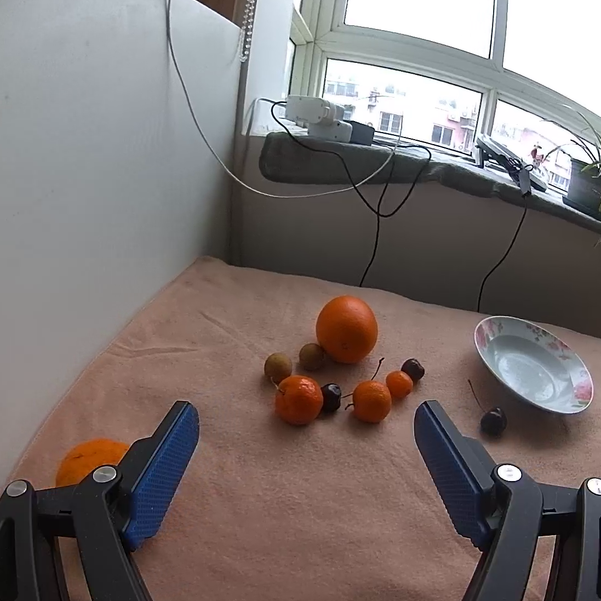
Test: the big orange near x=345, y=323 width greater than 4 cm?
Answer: yes
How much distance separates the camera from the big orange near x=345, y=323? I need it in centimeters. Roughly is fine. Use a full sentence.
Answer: The range from the camera to the big orange near x=345, y=323 is 32 cm.
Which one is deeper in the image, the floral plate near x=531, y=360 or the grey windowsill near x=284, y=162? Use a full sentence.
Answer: From the camera's viewpoint, the farther of the grey windowsill near x=284, y=162 and the floral plate near x=531, y=360 is the grey windowsill.
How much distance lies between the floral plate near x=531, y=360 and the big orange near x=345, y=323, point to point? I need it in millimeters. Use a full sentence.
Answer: The floral plate near x=531, y=360 and the big orange near x=345, y=323 are 271 mm apart.
